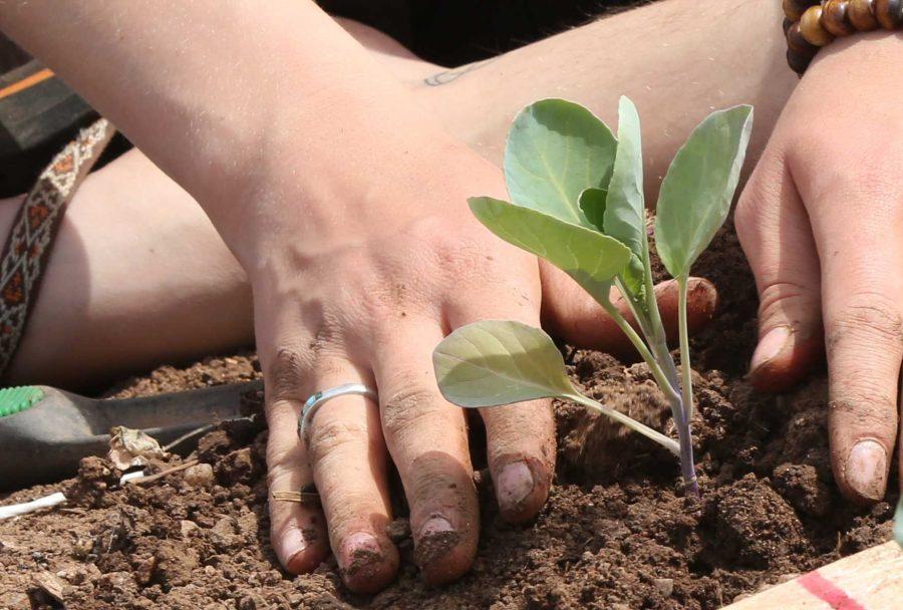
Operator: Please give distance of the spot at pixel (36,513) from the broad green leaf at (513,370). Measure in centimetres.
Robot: My estimate is 18.0 cm.
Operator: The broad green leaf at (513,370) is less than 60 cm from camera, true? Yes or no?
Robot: Yes
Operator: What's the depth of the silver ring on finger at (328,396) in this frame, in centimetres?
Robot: Approximately 41.4 cm.
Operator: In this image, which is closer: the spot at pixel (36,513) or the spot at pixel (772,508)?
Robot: The spot at pixel (772,508) is closest.
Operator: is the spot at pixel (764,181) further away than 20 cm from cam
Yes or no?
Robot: Yes
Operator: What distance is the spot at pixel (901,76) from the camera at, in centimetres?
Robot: 40.7 cm from the camera.
